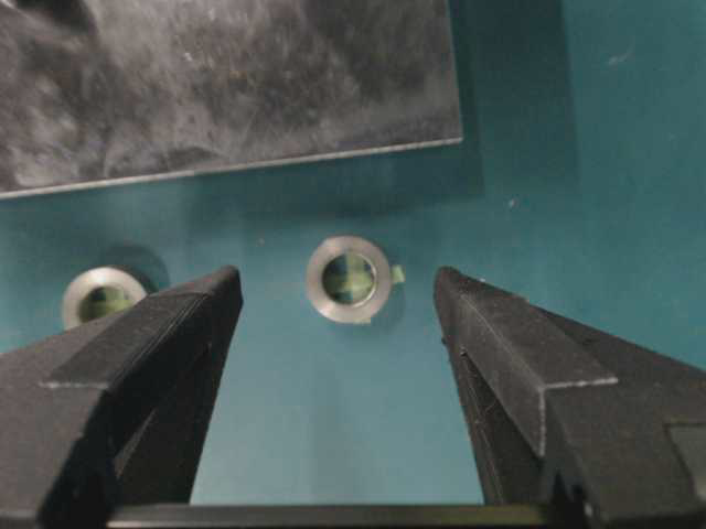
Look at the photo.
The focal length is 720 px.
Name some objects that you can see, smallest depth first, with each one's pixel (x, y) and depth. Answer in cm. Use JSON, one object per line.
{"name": "silver metal ring", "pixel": [77, 292], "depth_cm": 19.9}
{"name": "silver metal ring", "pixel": [330, 249], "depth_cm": 20.7}

